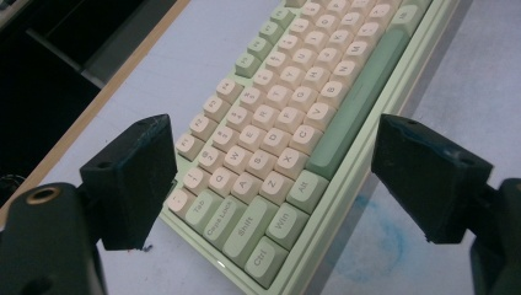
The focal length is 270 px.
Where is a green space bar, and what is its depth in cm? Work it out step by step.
Location: (328, 155)
Opposite edges: (346, 95), (370, 109)
Size in the image = √((370 - 346)² + (109 - 95)²) = 28 px
Actual size ≈ 1.7 cm
Depth = focal length × actual size / size in the image = 270 × 1.7 / 28 = 16.4 cm
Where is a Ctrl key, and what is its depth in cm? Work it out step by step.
Location: (267, 259)
Opposite edges: (255, 278), (276, 245)
Size in the image = √((276 - 255)² + (278 - 245)²) = 39 px
Actual size ≈ 2.1 cm
Depth = focal length × actual size / size in the image = 270 × 2.1 / 39 = 14.5 cm
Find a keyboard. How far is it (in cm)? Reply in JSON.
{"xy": [274, 145], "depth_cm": 17.9}
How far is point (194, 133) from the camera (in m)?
0.213
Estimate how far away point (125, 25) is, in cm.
150.2
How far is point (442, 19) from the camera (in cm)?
18.7
